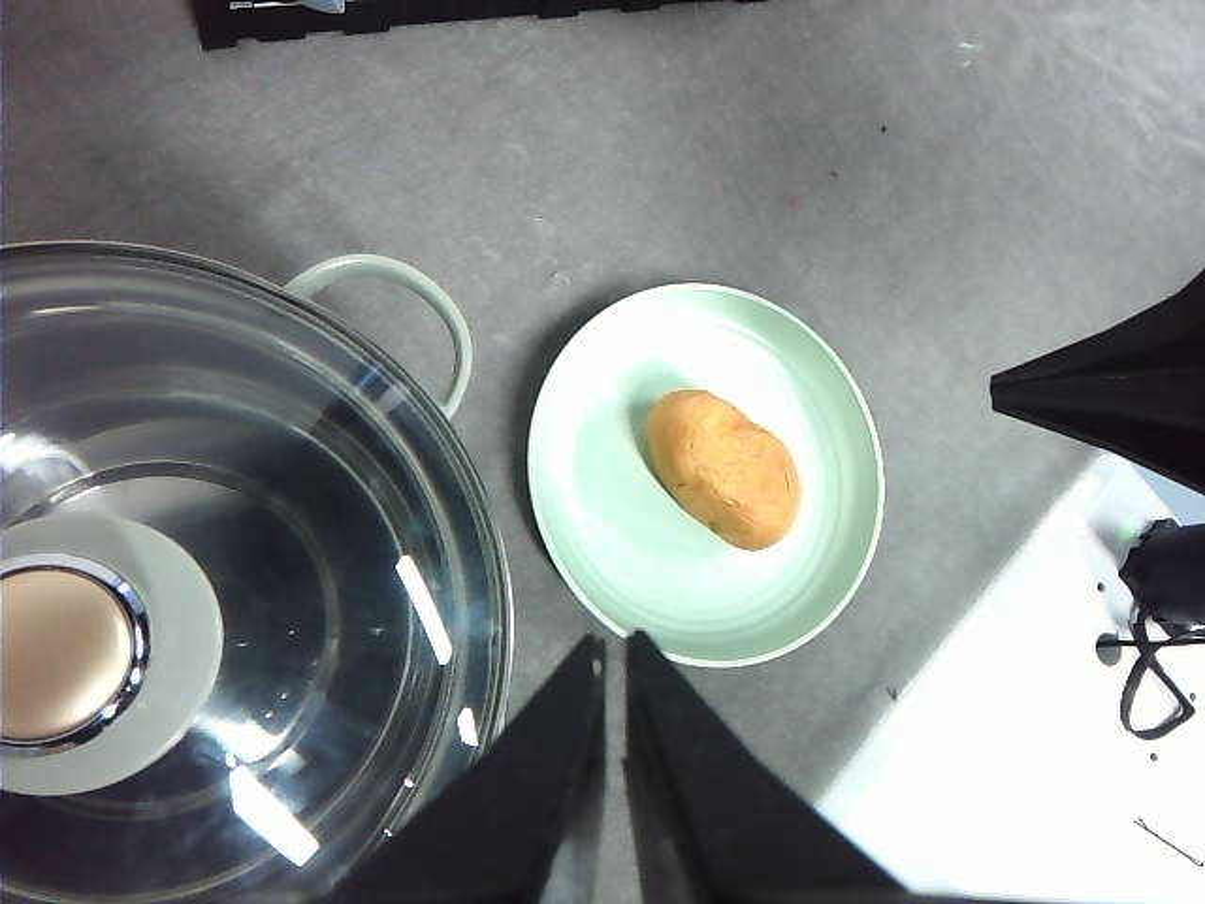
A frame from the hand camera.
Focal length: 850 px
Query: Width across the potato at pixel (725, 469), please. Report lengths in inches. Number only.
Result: 2.2
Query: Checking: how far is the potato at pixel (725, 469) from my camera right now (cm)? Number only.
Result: 43.2
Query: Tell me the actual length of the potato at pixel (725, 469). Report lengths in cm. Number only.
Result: 9.3
